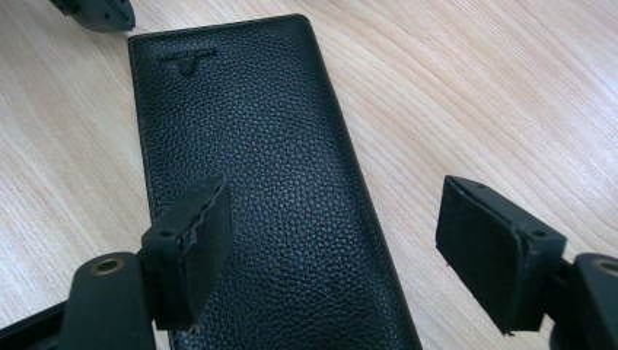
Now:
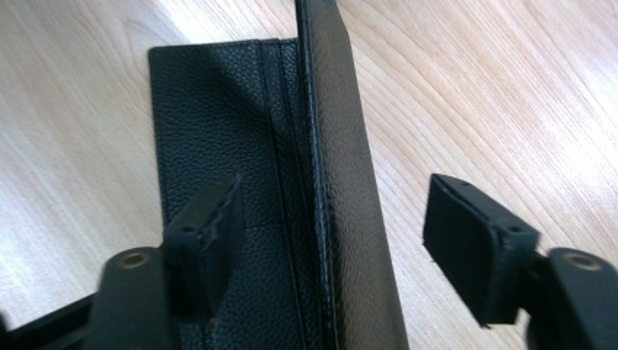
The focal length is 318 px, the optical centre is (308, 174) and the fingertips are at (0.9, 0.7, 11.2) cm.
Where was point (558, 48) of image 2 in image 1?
[547, 28]
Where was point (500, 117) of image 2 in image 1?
[499, 94]
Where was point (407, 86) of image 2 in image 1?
[401, 70]
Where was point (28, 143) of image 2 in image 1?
[27, 140]
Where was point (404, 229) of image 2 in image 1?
[414, 207]
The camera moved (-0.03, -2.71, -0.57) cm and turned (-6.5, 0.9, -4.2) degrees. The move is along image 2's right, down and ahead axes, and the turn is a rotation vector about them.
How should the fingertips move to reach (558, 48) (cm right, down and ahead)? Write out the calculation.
Match in image 1: (547, 28)
Lens distortion: small
With the camera's turn undone = (547, 28) rotated by (6.5, -0.9, 4.2) degrees = (565, 3)
Disparity in y = 3 − 48 = -45 px
Pixels from centre = 3 − 174 = -171 px
Depth = (focal length × move down − pixels from centre × move ahead) / disparity = (318 × (-2.71) − (-171) × (-0.57)) / (-45) = (-861.78 − 97.47) / (-45) = -959.25 / (-45) = 21.3 cm
Right of the camera ≈ 17.0 cm
Down from the camera ≈ -8.5 cm
Offset = (right, down, depth) − fingertips = (17.0, -8.5, 21.3) − (0.9, 0.7, 11.2) = (16.1, -9.2, 10.1) cm
Between the fingers? no
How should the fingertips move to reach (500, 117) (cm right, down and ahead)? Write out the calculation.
Match in image 1: (499, 94)
Lens distortion: small
With the camera's turn undone = (499, 94) rotated by (6.5, -0.9, 4.2) degrees = (505, 70)
Disparity in y = 70 − 117 = -47 px
Pixels from centre = 70 − 174 = -104 px
Depth = (focal length × move down − pixels from centre × move ahead) / disparity = (318 × (-2.71) − (-104) × (-0.57)) / (-47) = (-861.78 − 59.28) / (-47) = -921.06 / (-47) = 19.6 cm
Right of the camera ≈ 12.0 cm
Down from the camera ≈ -3.6 cm
Offset = (right, down, depth) − fingertips = (12.0, -3.6, 19.6) − (0.9, 0.7, 11.2) = (11.1, -4.3, 8.4) cm
Between the fingers? no
